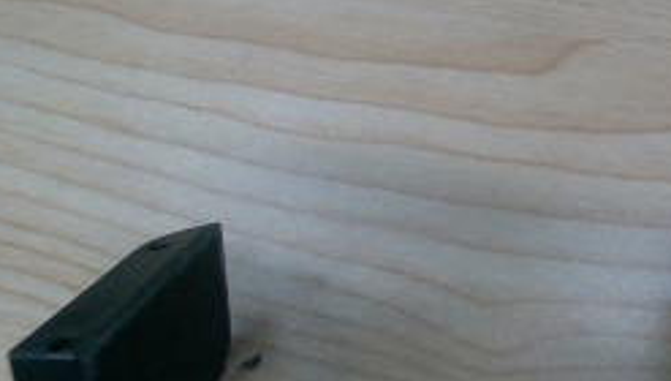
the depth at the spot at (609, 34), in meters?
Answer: Approximately 0.131 meters.
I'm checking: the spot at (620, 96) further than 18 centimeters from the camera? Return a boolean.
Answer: False
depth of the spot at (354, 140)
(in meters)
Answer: Approximately 0.124 meters.
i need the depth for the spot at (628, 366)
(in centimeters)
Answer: Approximately 9.3 centimeters.
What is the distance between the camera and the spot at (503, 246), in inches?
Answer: Approximately 4.2 inches.
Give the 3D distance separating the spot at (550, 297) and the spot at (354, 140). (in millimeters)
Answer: Approximately 51 millimeters.
